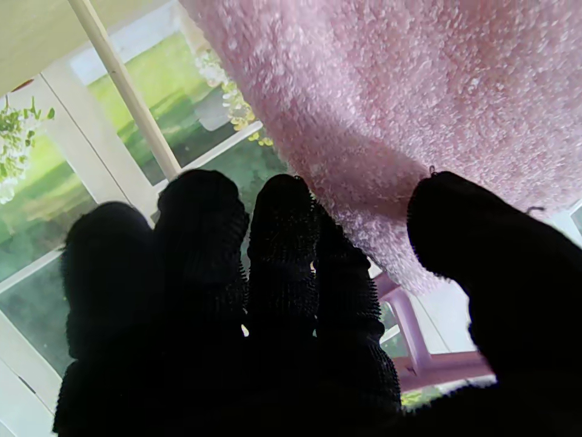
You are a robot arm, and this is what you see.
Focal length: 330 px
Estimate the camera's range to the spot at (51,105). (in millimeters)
The distance from the camera to the spot at (51,105) is 498 mm.

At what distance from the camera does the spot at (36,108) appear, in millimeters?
The estimated depth of the spot at (36,108) from the camera is 495 mm.

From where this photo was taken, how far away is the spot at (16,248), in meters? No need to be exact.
Measured from the camera, the spot at (16,248) is 0.52 m away.

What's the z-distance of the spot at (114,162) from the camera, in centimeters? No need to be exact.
The spot at (114,162) sits 52 cm from the camera.

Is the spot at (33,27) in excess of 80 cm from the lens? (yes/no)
No.

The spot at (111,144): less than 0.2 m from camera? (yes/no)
No.

